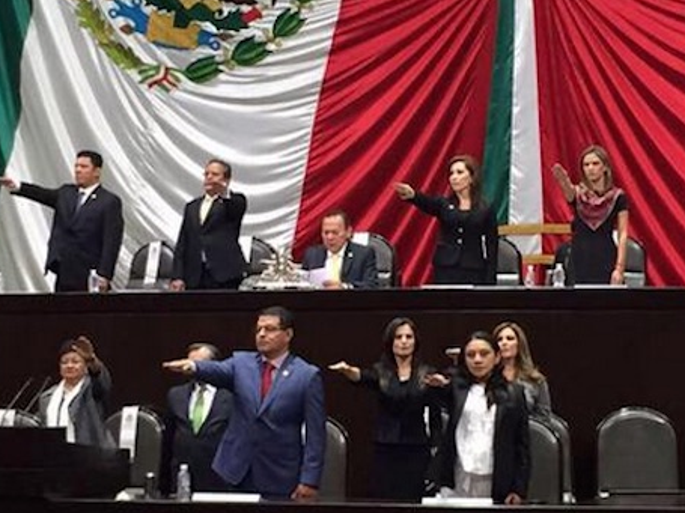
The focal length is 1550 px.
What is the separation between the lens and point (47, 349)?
892cm

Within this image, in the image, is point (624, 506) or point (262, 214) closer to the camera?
point (624, 506)

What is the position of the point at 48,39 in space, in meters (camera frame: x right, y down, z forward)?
(-2.24, -1.66, 11.95)

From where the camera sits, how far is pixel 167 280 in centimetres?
998

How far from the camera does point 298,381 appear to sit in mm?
6556

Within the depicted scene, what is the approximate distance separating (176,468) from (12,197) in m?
4.90

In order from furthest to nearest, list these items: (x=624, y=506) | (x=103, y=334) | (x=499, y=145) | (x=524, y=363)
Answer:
(x=499, y=145)
(x=103, y=334)
(x=524, y=363)
(x=624, y=506)

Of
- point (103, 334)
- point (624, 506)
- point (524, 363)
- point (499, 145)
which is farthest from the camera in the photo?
point (499, 145)

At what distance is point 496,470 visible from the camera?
6472mm

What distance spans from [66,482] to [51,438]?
18cm

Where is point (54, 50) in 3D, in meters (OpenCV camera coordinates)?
(-2.19, -1.58, 11.94)

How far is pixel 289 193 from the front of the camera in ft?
38.2

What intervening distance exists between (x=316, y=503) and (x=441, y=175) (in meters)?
5.95

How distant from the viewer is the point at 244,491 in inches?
260

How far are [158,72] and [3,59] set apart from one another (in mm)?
1196

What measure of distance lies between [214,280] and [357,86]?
2776 millimetres

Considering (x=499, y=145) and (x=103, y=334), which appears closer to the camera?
(x=103, y=334)

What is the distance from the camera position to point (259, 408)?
6600mm

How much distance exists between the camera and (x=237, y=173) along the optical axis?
11766mm

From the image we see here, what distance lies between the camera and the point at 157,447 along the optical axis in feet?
26.2

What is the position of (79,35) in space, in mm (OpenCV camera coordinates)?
(-2014, -1694, 11952)

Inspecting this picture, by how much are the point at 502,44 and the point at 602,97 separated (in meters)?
0.84

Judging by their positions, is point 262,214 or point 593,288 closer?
point 593,288
